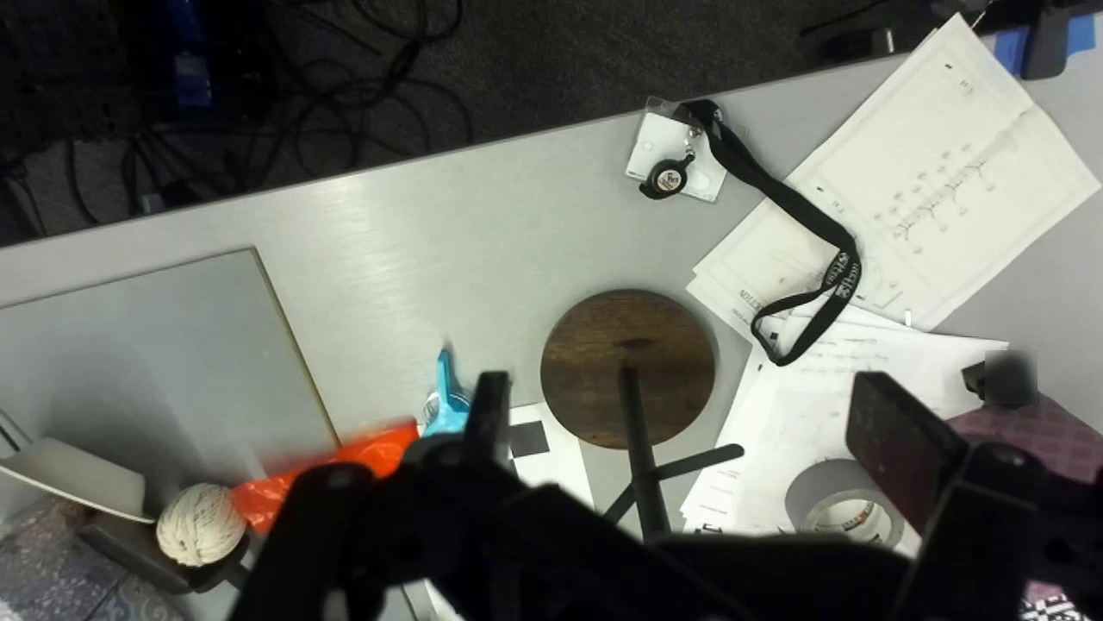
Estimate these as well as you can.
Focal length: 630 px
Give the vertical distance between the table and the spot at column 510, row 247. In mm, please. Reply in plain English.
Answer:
It's 0 mm up.
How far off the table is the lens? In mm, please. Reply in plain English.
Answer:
It's 552 mm up.
